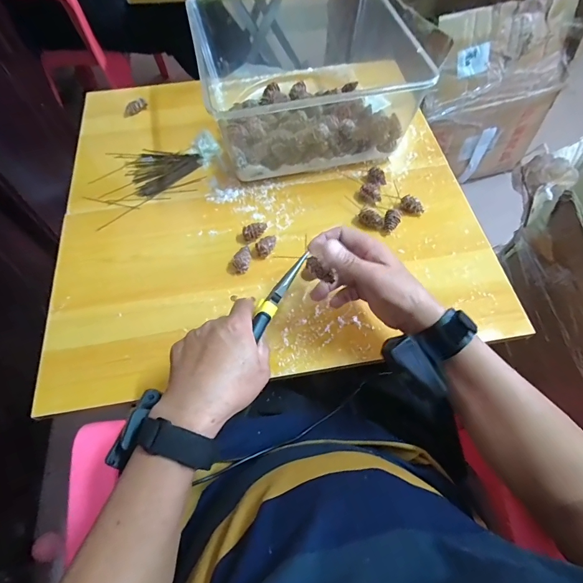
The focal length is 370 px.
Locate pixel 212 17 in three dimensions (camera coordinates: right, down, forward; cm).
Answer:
(-22.5, -78.2, 105.7)

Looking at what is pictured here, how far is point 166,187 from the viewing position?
56.9cm

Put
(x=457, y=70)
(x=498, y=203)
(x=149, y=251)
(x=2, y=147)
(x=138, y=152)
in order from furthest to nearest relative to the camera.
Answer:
(x=498, y=203), (x=457, y=70), (x=2, y=147), (x=138, y=152), (x=149, y=251)

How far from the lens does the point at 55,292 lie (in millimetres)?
487

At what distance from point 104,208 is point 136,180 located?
70mm

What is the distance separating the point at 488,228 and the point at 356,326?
3.329 ft

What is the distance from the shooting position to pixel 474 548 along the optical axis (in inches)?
10.55

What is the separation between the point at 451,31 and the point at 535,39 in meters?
0.252

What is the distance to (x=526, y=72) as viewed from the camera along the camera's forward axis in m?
0.941

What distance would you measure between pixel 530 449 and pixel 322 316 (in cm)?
24.8

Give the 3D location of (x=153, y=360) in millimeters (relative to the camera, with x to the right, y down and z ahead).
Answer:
(-164, 82, 442)

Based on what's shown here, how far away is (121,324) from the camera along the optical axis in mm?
460

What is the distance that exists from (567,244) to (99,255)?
2.233ft

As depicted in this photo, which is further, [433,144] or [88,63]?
[88,63]

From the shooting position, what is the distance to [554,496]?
329mm

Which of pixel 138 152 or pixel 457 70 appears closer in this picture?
pixel 138 152

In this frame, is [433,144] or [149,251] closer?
[149,251]

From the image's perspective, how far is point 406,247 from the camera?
1.709 feet

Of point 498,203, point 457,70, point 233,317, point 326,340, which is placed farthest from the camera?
point 498,203

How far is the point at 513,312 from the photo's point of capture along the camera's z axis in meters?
0.467

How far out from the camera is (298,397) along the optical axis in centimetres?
48.2

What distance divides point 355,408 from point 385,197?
0.310m

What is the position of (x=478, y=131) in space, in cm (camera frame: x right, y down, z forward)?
(50.7, -43.2, 100.4)
